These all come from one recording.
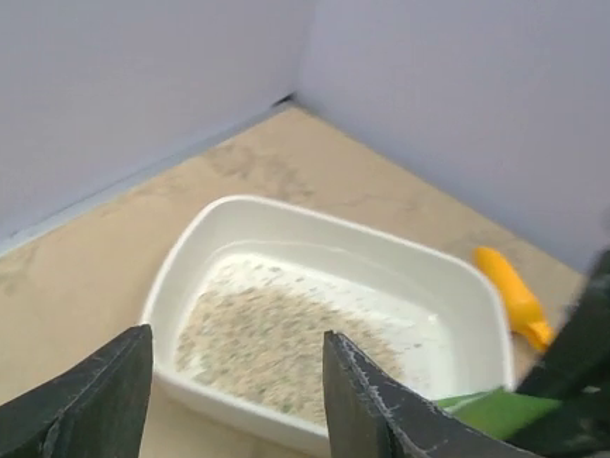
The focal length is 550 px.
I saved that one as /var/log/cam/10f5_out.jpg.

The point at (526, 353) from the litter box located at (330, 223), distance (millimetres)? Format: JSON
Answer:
{"value_mm": 287}
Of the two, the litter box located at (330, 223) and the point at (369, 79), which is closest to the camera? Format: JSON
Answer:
{"value": "litter box located at (330, 223)"}
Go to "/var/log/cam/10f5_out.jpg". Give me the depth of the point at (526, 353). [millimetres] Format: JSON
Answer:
{"value_mm": 680}
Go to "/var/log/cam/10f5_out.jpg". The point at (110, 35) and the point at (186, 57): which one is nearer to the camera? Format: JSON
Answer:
{"value": "point at (110, 35)"}
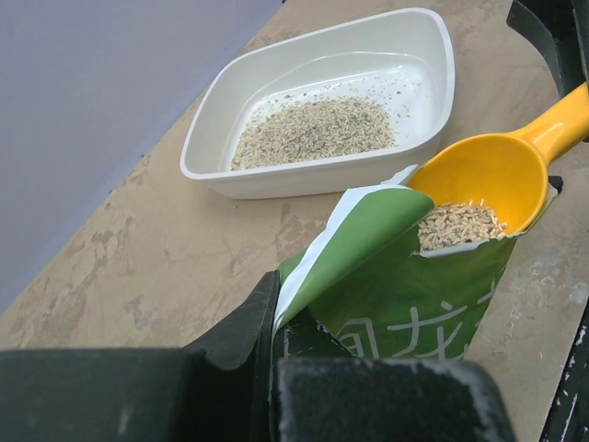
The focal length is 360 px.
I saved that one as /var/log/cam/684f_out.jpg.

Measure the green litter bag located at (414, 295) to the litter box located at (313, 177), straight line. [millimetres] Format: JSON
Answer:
{"value_mm": 288}
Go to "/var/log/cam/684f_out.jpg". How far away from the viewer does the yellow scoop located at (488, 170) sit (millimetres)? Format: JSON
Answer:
{"value_mm": 197}
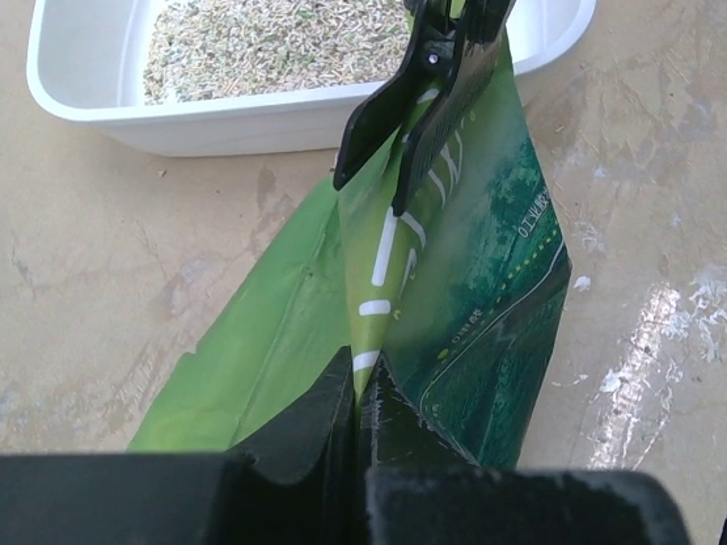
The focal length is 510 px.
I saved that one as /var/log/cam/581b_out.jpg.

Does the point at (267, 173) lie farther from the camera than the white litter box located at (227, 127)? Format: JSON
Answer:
{"value": true}
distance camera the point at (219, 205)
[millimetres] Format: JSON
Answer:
{"value_mm": 367}
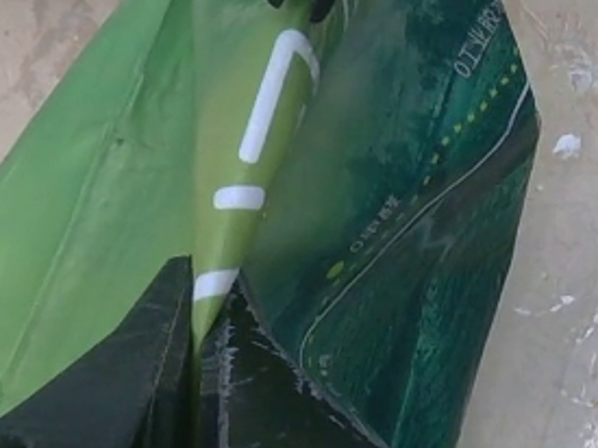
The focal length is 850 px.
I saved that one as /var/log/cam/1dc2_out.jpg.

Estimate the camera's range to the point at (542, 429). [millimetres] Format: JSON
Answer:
{"value_mm": 292}
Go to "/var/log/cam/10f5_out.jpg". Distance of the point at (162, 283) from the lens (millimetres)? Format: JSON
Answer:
{"value_mm": 534}
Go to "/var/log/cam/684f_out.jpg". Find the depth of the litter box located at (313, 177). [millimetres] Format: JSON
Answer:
{"value_mm": 422}
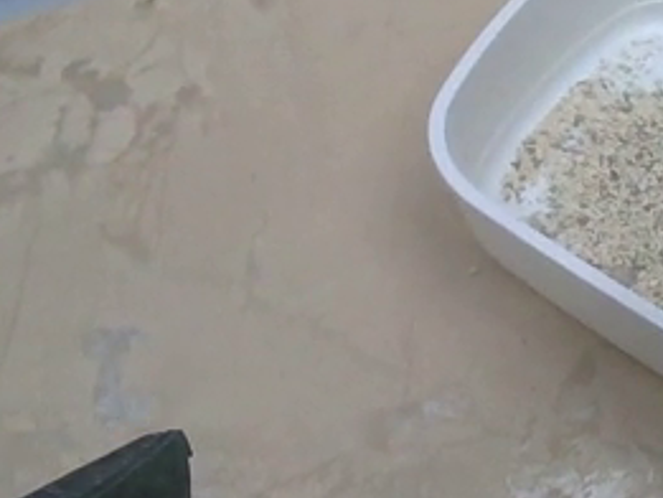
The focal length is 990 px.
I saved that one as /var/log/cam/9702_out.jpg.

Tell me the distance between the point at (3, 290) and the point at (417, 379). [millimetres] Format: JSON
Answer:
{"value_mm": 223}
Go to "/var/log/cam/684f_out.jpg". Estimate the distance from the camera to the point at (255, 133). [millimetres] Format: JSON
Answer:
{"value_mm": 591}
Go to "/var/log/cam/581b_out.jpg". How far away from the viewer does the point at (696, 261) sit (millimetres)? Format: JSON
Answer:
{"value_mm": 291}
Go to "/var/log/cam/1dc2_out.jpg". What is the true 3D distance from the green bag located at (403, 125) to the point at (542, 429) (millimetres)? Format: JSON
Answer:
{"value_mm": 151}
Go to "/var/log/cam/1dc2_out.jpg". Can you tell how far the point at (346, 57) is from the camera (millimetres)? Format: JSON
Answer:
{"value_mm": 173}
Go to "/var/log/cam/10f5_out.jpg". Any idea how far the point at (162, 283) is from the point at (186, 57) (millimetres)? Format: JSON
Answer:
{"value_mm": 357}
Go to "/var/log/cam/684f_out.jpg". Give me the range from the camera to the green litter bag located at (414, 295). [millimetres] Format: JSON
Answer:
{"value_mm": 149}
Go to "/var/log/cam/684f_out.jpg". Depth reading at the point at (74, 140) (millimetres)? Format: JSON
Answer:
{"value_mm": 624}
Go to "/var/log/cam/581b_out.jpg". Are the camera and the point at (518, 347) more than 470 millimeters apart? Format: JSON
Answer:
{"value": false}
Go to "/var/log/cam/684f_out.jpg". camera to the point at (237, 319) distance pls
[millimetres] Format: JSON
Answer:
{"value_mm": 96}
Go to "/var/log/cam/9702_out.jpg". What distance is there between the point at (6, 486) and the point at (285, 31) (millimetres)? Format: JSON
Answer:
{"value_mm": 316}
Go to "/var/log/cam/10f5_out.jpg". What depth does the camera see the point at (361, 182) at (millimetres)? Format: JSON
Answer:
{"value_mm": 867}
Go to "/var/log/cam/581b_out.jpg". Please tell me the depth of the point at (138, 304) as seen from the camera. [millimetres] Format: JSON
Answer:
{"value_mm": 352}
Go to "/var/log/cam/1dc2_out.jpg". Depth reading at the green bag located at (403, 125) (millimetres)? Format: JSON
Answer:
{"value_mm": 184}
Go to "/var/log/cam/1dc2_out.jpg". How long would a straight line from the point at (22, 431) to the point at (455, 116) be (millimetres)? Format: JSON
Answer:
{"value_mm": 137}
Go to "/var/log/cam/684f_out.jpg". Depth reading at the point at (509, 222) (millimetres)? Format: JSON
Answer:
{"value_mm": 188}
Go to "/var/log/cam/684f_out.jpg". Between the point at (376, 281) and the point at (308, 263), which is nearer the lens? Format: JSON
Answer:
{"value": "point at (308, 263)"}
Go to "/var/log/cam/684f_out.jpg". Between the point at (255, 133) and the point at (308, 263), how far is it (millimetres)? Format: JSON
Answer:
{"value_mm": 518}
